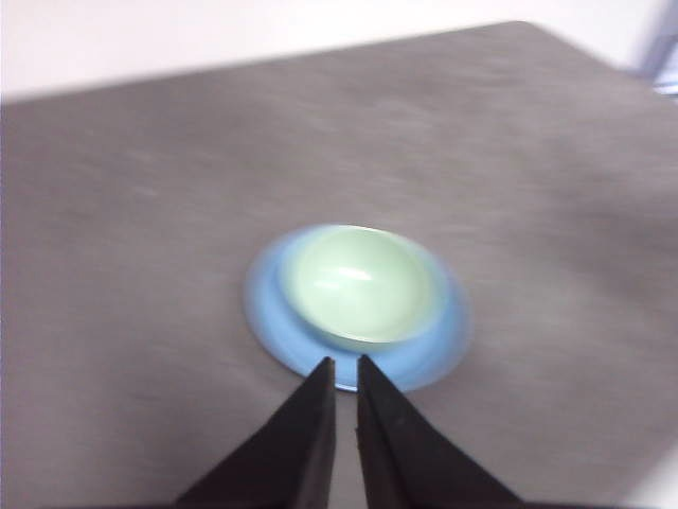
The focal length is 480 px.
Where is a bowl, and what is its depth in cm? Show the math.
Pixel: (366, 284)
Opposite edges: (314, 234), (414, 335)
Size in the image = sqrt((414 - 314)**2 + (335 - 234)**2) = 142 px
Physical size ~ 14.1 cm
Depth = focal length * physical size / size in the image = 480 * 14.1 / 142 = 47.7 cm
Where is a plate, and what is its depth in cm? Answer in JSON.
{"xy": [260, 310], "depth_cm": 46.8}
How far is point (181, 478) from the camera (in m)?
0.359
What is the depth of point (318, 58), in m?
0.880
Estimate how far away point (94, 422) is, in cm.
38.3
